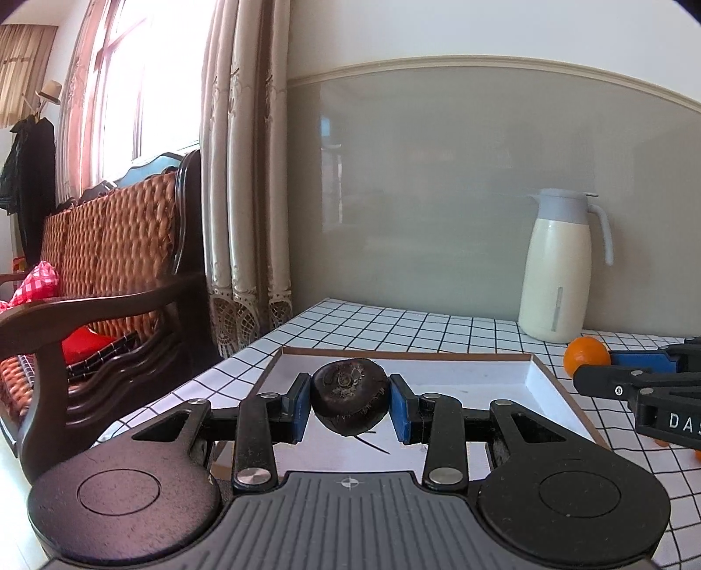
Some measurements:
In this image, the depth of pixel <368, 265> is roughly 0.731 metres.
In this image, the depth of pixel <606, 272> is roughly 0.525 metres.
In this image, the depth of pixel <351, 449> is roughly 0.289 metres.
In this image, the depth of pixel <624, 341> is roughly 0.480 metres.
In this image, the depth of pixel <155, 378> is roughly 0.660 metres.
In this image, the depth of pixel <103, 311> is roughly 0.498 metres.
